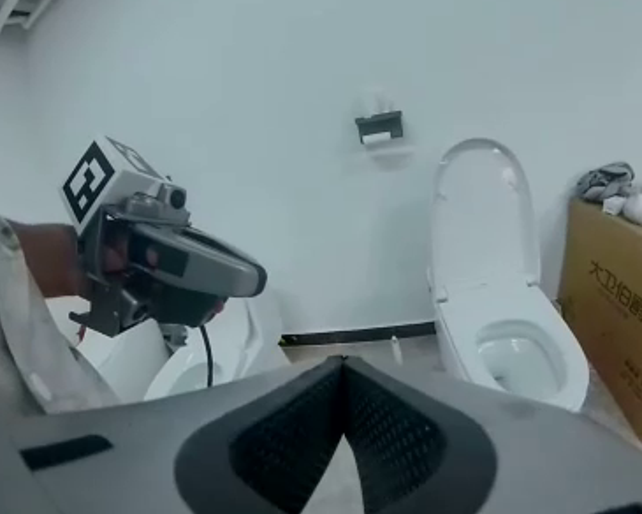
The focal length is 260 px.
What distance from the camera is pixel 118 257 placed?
186 mm

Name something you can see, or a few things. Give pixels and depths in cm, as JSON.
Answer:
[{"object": "toilet", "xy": [523, 351], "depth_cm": 78.7}]

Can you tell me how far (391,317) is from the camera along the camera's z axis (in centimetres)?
137.4

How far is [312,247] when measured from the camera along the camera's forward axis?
1270mm

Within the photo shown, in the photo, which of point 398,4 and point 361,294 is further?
point 361,294

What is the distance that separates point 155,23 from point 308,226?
1272 mm

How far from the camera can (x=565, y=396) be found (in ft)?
1.654

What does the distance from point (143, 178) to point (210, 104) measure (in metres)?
1.115

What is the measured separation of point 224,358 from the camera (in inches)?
42.08

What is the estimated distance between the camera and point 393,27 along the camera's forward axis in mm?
774

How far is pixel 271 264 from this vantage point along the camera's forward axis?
136.2cm

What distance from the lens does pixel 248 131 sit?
107.5cm

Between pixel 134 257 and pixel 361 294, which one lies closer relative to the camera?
pixel 134 257

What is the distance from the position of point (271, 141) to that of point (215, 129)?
286 mm

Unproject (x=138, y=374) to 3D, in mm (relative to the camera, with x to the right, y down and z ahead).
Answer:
(-999, 653, 1277)

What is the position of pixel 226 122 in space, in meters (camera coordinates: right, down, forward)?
(-0.439, -0.595, 1.076)

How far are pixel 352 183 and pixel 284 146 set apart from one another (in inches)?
13.34

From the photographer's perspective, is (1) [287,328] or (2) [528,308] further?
(1) [287,328]
